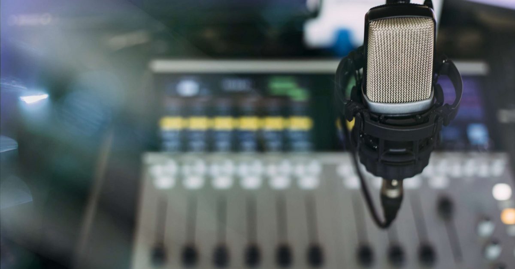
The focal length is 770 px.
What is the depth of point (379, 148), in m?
0.630
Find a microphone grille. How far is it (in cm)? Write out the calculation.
Pixel: (400, 59)
Opposite edges: (393, 102), (406, 17)
Apparent size = sqrt((406 - 393)**2 + (102 - 17)**2) = 86 px
Physical size ~ 6.7 cm
Distance = focal length * physical size / apparent size = 770 * 6.7 / 86 = 60.0 cm
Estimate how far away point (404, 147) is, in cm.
63.0
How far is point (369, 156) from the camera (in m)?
0.644
